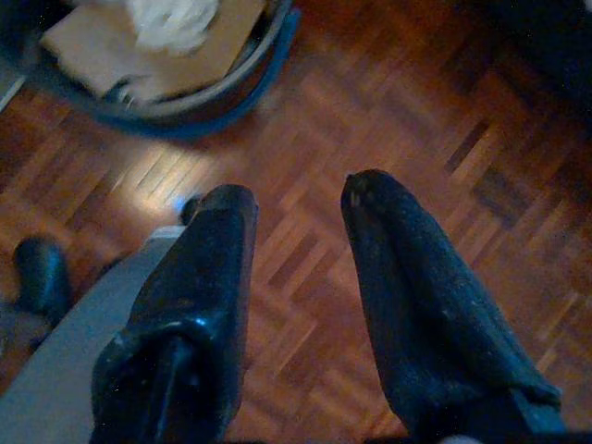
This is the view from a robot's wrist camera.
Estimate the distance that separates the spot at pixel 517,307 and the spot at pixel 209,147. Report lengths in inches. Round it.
About 28 inches
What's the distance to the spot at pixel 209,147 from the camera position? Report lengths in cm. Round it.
About 64 centimeters
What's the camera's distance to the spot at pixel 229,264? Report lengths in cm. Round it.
About 6 centimeters
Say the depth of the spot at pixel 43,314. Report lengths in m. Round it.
About 0.61 meters
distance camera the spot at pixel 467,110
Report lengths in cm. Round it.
About 72 centimeters
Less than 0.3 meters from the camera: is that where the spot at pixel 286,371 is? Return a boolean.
False
